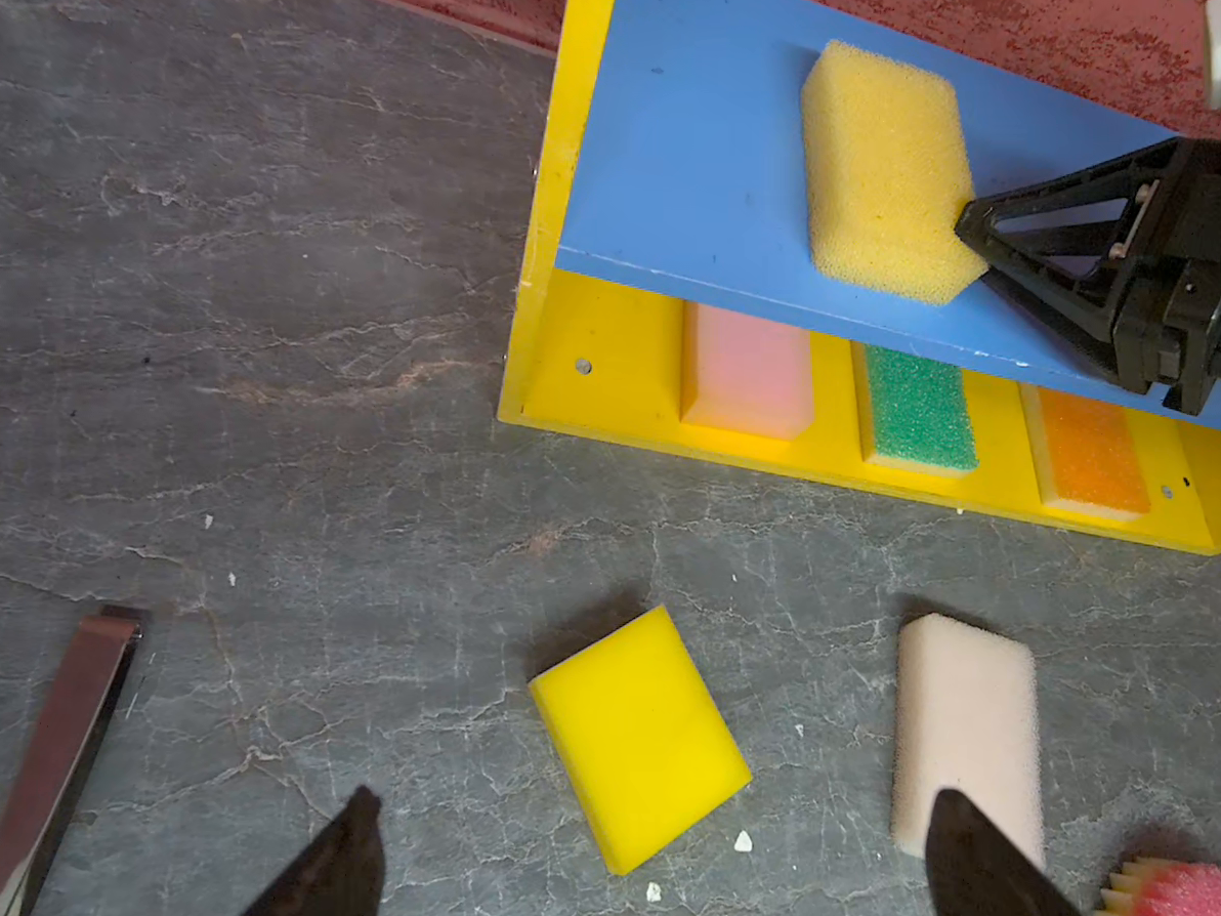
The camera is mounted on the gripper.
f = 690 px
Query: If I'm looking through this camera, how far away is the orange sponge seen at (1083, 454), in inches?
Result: 18.2
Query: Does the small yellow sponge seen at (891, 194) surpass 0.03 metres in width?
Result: Yes
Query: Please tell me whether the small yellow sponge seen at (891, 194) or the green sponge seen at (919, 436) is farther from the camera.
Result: green sponge
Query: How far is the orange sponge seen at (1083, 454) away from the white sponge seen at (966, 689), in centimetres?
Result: 18.9
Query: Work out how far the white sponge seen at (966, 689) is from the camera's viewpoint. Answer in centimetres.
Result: 37.0
